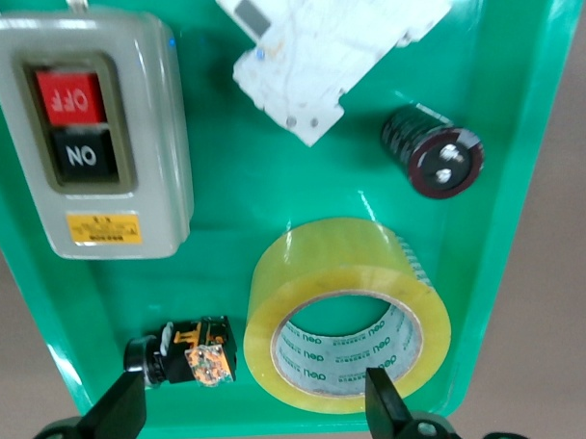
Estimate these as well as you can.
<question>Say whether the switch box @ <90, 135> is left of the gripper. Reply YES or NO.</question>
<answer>YES.</answer>
